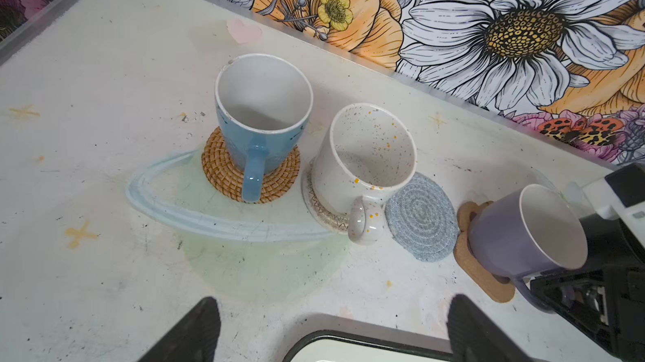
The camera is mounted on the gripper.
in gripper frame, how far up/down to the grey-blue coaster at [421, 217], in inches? You'd move 5.4 in down.
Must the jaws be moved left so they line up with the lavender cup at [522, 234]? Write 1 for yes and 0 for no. 0
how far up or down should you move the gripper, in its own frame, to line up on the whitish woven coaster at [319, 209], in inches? Go 4.0 in down.
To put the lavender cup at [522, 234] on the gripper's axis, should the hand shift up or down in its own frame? In the gripper's own frame, the vertical direction toward the lavender cup at [522, 234] is down.
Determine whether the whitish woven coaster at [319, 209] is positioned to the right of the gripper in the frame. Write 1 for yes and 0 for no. 0
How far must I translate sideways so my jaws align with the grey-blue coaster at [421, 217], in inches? About 4.5 in right, I think.
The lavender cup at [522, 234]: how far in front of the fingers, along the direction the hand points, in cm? It's 15.7 cm.
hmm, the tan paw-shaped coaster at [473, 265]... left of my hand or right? Should be right.
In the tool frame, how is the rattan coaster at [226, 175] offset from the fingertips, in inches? It's 4.5 in left, 2.5 in down and 7.8 in forward.
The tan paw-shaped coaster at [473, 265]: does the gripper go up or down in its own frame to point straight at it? It's down.
